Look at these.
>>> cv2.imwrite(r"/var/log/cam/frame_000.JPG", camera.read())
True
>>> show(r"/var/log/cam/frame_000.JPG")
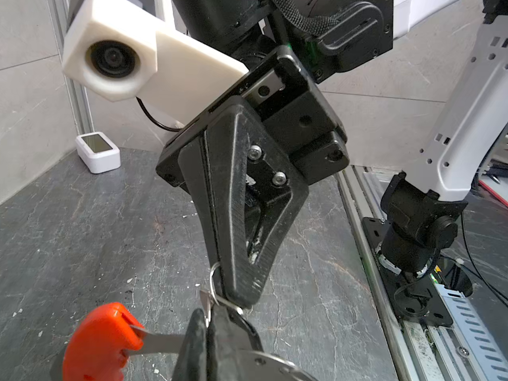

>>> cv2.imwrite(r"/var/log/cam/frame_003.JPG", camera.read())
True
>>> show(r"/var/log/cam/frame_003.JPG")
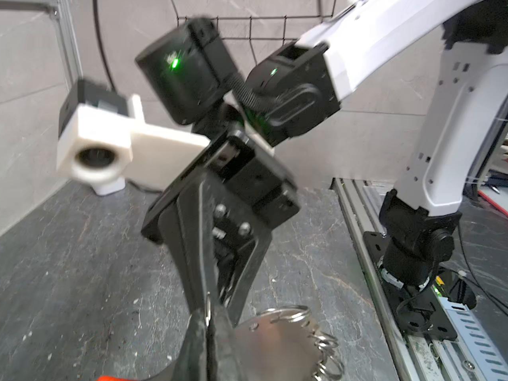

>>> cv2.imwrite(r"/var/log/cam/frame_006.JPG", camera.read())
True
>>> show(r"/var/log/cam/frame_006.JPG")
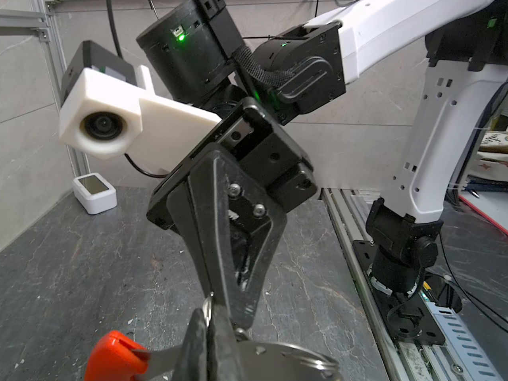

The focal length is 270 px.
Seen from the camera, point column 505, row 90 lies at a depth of 348 mm.
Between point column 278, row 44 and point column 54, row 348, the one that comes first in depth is point column 278, row 44.
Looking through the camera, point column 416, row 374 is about 397 mm away.
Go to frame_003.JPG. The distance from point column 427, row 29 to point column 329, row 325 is 358 mm.
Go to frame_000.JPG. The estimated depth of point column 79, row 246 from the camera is 424 mm.
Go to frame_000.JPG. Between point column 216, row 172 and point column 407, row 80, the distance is 675 mm.
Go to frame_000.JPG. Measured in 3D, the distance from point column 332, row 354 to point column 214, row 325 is 336 mm.
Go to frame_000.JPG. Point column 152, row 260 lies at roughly 430 mm from the camera.
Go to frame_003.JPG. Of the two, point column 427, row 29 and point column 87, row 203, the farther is point column 87, row 203.
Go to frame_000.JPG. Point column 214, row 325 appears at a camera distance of 82 mm.
